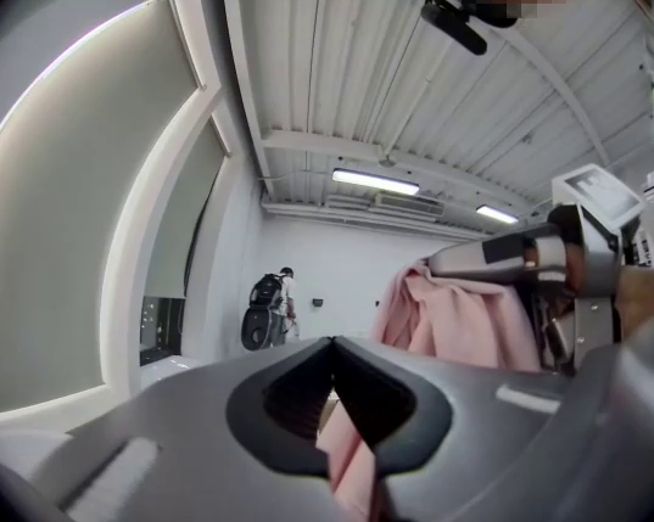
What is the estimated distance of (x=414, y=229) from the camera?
10.638 ft

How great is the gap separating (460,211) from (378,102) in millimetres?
2539

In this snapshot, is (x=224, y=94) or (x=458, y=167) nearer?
(x=224, y=94)

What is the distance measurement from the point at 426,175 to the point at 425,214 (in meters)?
0.784

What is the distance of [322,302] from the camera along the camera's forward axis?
2.873m

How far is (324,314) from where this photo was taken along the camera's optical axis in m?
2.865

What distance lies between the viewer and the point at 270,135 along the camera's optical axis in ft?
5.544

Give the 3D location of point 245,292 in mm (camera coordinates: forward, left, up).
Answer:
(2417, 1121, -441)

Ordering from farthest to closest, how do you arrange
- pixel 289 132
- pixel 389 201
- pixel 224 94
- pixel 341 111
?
1. pixel 389 201
2. pixel 289 132
3. pixel 341 111
4. pixel 224 94

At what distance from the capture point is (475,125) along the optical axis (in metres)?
1.269

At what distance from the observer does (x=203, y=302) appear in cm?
140.3

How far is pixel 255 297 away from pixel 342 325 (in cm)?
164.4

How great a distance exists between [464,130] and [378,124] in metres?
0.949

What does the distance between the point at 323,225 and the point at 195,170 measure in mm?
2201

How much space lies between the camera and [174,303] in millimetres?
1335

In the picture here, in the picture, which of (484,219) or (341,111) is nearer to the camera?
(341,111)

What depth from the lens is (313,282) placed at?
9.703 feet

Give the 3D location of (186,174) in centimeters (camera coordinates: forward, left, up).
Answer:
(114.2, 108.6, 65.0)

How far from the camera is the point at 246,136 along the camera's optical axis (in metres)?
1.647

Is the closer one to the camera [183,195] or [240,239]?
[183,195]

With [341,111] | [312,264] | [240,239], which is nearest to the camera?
[341,111]

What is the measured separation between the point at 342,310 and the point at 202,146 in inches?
108.78

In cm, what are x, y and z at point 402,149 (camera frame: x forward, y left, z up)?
(184.2, -88.2, 131.9)
